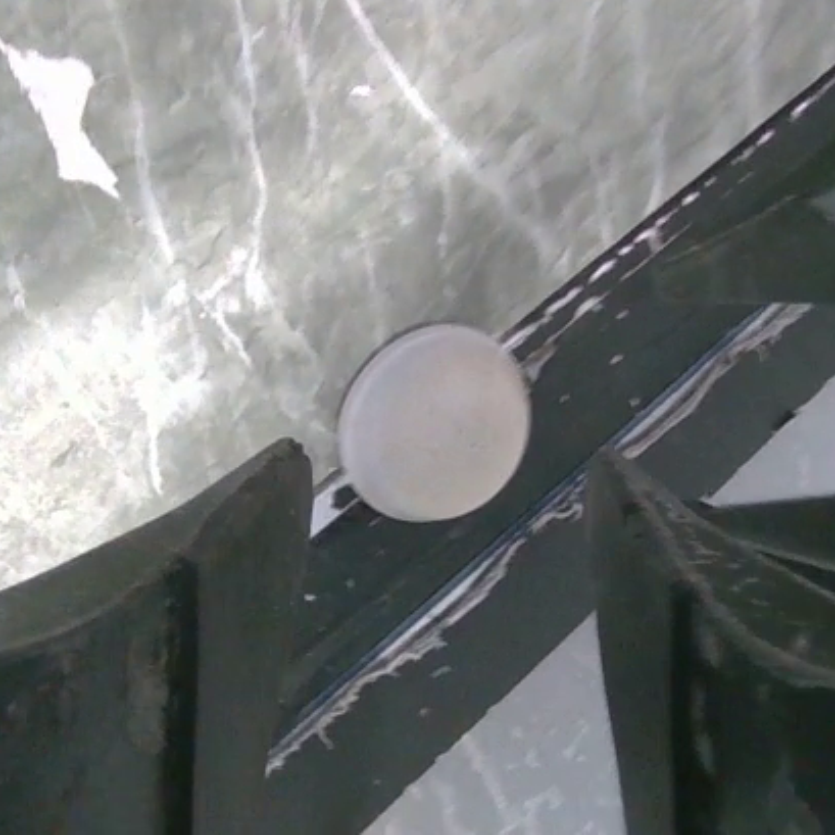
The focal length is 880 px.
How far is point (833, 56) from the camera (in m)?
0.328
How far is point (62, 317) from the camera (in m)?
0.219
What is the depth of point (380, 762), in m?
0.303
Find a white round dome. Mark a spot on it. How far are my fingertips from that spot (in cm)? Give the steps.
Where the fingertips would meet: pixel (445, 454), depth ≈ 14.9 cm
White round dome: pixel (437, 401), depth ≈ 26.8 cm
Forward = object depth − fingertip depth = 26.8 − 14.9 = 11.9 cm
Right of the fingertips ≈ -0.7 cm
Down from the fingertips ≈ -0.2 cm
Distance = √(forward² + right² + down²) = √(11.9² + (-0.7)² + (-0.2)²) = 11.9 cm
